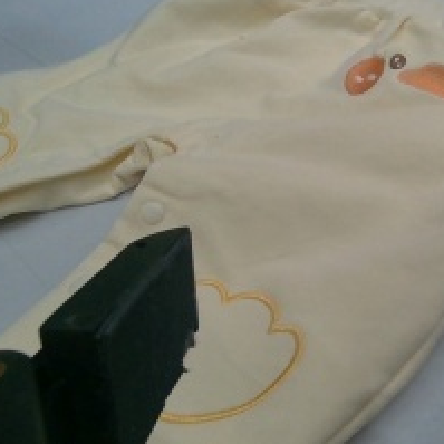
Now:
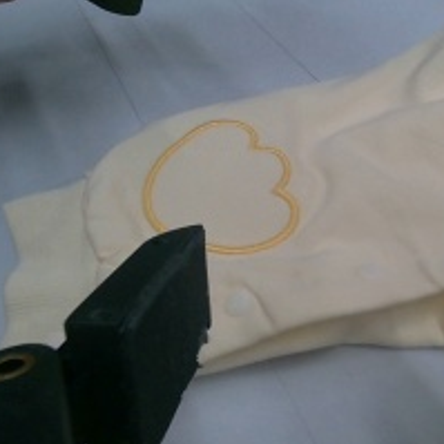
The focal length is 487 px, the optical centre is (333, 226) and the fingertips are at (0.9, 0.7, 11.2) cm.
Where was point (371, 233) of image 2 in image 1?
[65, 142]
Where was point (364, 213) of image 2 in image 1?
[61, 132]
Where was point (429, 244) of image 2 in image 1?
[102, 140]
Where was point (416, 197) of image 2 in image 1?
[98, 118]
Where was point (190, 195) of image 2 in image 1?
out of view
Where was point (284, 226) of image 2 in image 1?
[6, 151]
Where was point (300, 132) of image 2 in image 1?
[22, 97]
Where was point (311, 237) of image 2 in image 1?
[24, 153]
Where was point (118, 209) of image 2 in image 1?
out of view
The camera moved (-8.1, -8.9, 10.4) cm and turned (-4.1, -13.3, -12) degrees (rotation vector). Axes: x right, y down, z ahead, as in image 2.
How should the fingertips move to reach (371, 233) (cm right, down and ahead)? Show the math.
Match in image 1: (65, 142)
Lens distortion: small
With the camera's turn undone = (65, 142) rotated by (4.1, 13.3, 12) degrees = (218, 76)
Shift in y = 76 - 233 = -157 px
Pixels from centre = 76 - 226 = -150 px
Depth = (focal length * move down - pixels from centre * move ahead) / shift = (487 * (-8.9) - (-150) * 10.4) / (-157) = (-4334.3 - (-1560)) / (-157) = -2774.3 / (-157) = 17.7 cm
Right of the camera = (x - centre x) * depth / focal length = (371 - 333) * 17.7 / 487 = 1.4 cm
Down from the camera = (y - centre y) * depth / focal length = (233 - 226) * 17.7 / 487 = 0.3 cm
Offset = (right, down, depth) - fingertips = (1.4, 0.3, 17.7) - (0.9, 0.7, 11.2) = (0.5, -0.4, 6.5) cm
Between the fingers? no
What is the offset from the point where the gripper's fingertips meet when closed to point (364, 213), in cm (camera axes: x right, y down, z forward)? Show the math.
Match in image 1: (61, 132)
Lens distortion: small
With the camera's turn undone = (61, 132) rotated by (4.1, 13.3, 12) degrees = (216, 66)
Shift in x = 216 - 364 = -148 px
Pixels from centre = 216 - 333 = -117 px
Depth = (focal length * move right - pixels from centre * move ahead) / shift = (487 * (-8.1) - (-117) * 10.4) / (-148) = (-3944.7 - (-1216.8)) / (-148) = -2727.9 / (-148) = 18.4 cm
Right of the camera = (x - centre x) * depth / focal length = (364 - 333) * 18.4 / 487 = 1.2 cm
Down from the camera = (y - centre y) * depth / focal length = (213 - 226) * 18.4 / 487 = -0.5 cm
Offset = (right, down, depth) - fingertips = (1.2, -0.5, 18.4) - (0.9, 0.7, 11.2) = (0.3, -1.2, 7.2) cm
Between the fingers? no
